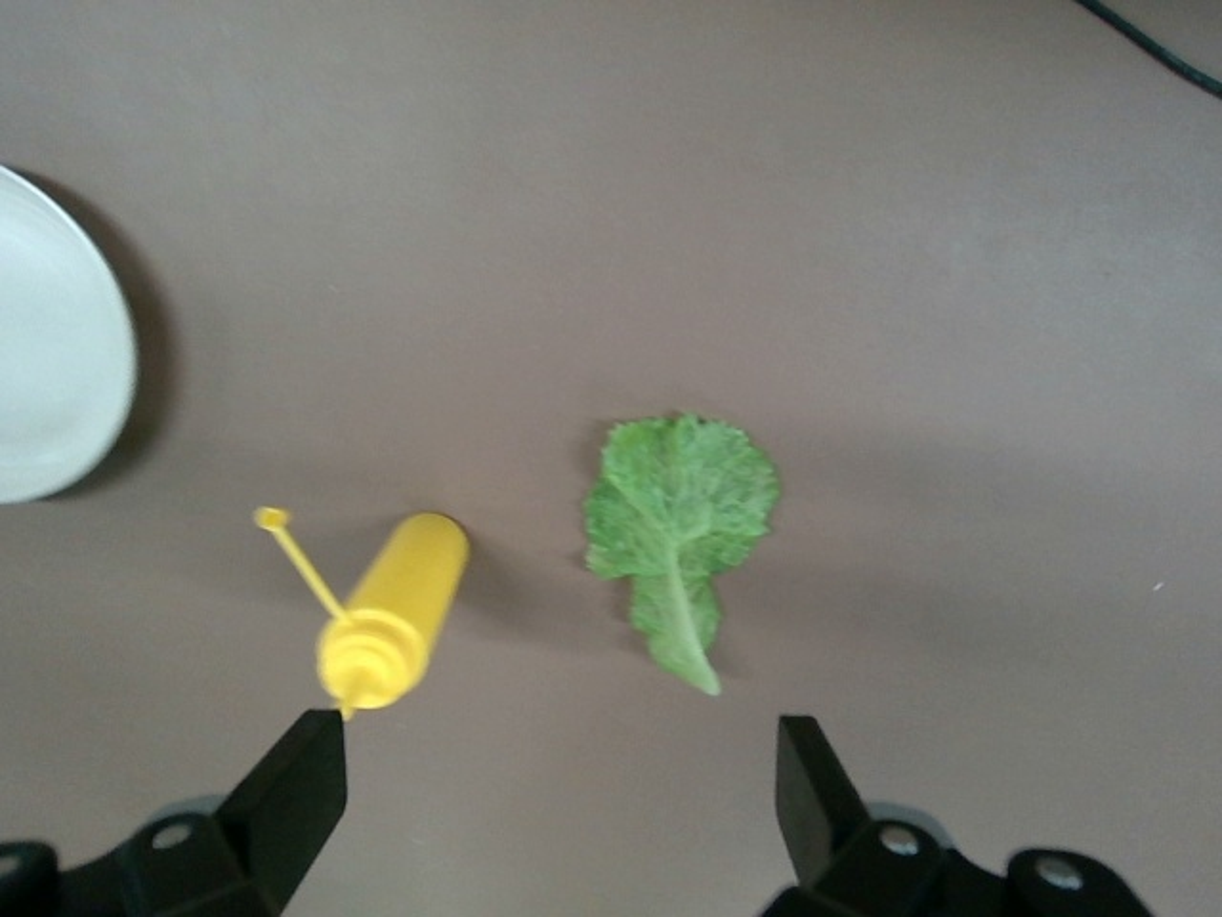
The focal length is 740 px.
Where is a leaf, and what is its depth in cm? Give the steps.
Pixel: (680, 501)
Endpoints: (641, 632), (706, 420)
Apparent span = √((706 - 641)² + (632 - 420)²) = 222 px
Actual span ≈ 13.9 cm
Distance from the camera = focal length × actual span / apparent span = 740 × 13.9 / 222 = 46.3 cm
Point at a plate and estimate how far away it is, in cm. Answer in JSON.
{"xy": [65, 323], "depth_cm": 43.0}
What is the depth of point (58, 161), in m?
0.413
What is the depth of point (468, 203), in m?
0.418
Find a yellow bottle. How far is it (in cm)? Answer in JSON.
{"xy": [379, 639], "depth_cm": 32.8}
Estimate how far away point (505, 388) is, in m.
0.446
